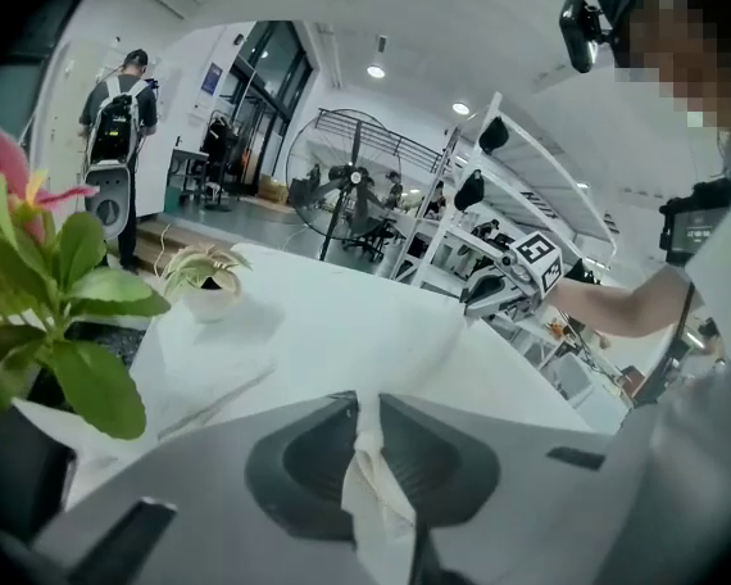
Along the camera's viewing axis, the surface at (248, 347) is 0.17 m out.
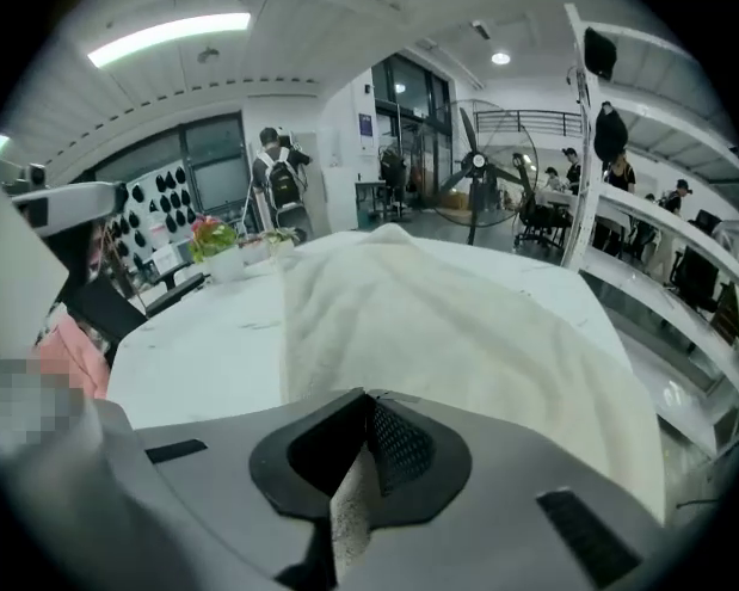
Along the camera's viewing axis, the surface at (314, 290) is 0.25 m out.
